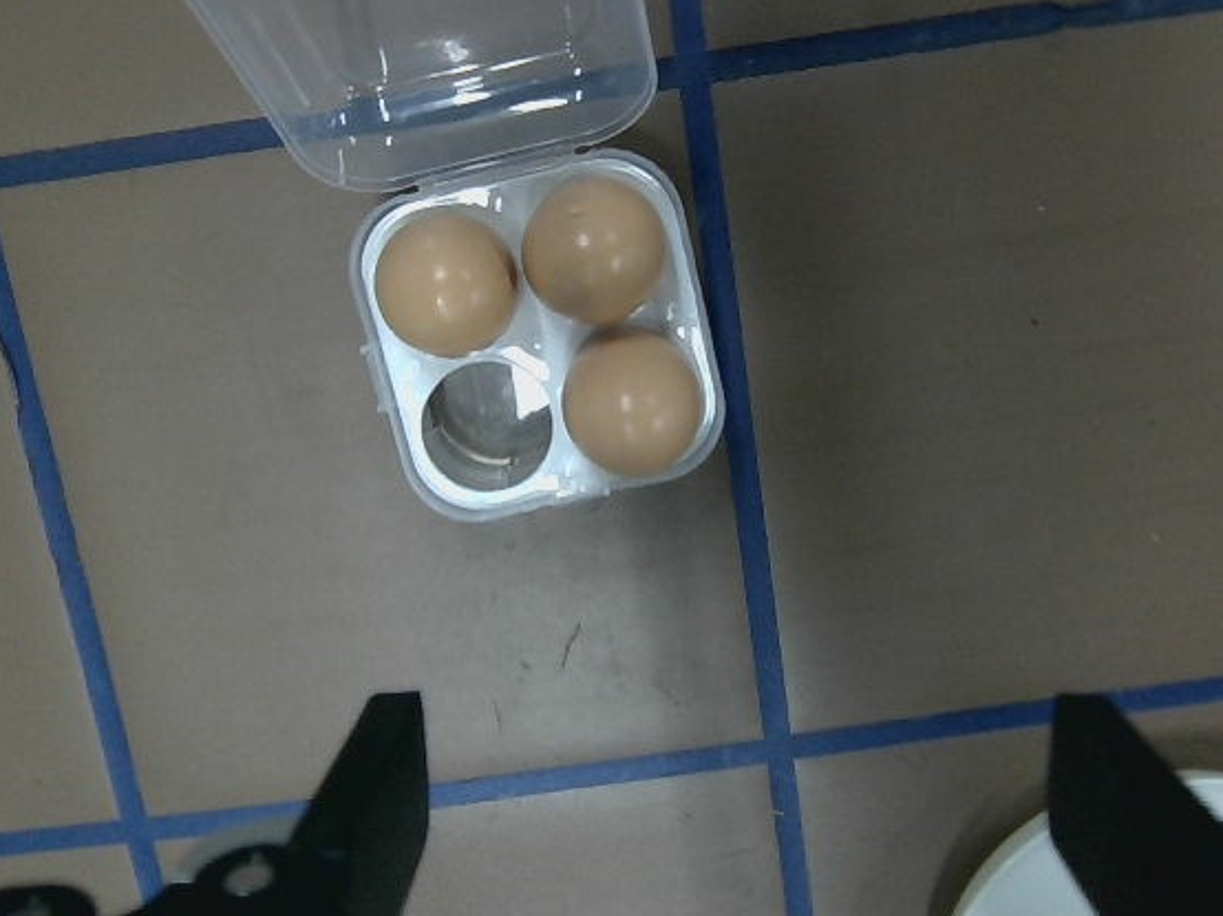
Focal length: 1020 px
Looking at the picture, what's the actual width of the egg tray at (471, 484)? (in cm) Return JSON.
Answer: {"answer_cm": 10.2}
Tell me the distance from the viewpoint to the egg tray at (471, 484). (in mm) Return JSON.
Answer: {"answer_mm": 325}
